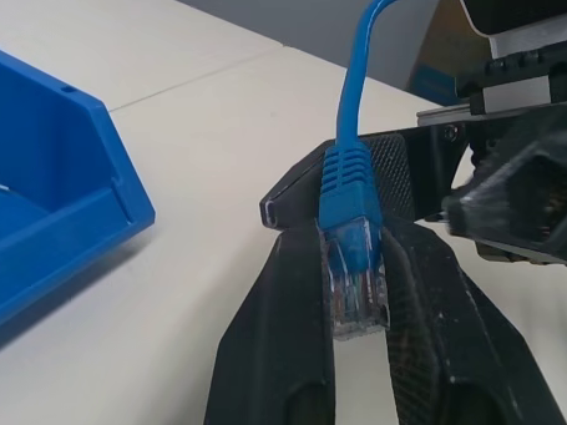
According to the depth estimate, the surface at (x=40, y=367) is 20.5 cm from the camera.
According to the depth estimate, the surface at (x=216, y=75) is 49.9 cm from the camera.
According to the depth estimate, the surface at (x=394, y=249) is 8.0 cm from the camera.
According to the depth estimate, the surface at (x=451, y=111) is 15.4 cm from the camera.
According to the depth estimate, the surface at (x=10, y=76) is 24.1 cm from the camera.
